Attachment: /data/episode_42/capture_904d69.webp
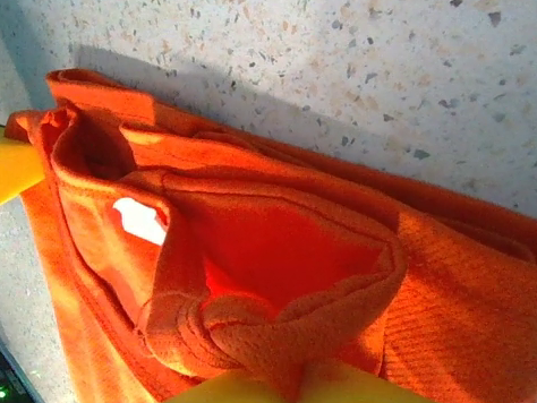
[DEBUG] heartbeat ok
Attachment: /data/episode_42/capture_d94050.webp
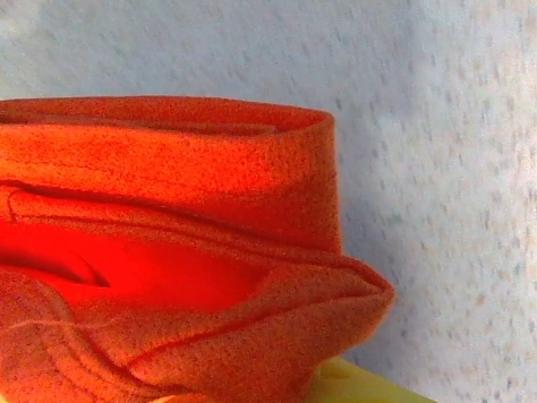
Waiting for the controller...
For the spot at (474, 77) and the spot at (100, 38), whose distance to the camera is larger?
the spot at (100, 38)

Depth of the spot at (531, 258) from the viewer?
21.0 cm

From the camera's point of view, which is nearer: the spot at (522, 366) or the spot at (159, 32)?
the spot at (522, 366)

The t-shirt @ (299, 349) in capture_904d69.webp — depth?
8.1 cm

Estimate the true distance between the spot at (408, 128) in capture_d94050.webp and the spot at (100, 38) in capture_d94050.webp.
24.1 cm

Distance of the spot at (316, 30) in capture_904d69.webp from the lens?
11.2 cm

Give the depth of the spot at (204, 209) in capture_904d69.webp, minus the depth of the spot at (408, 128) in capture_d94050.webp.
-10.9 cm

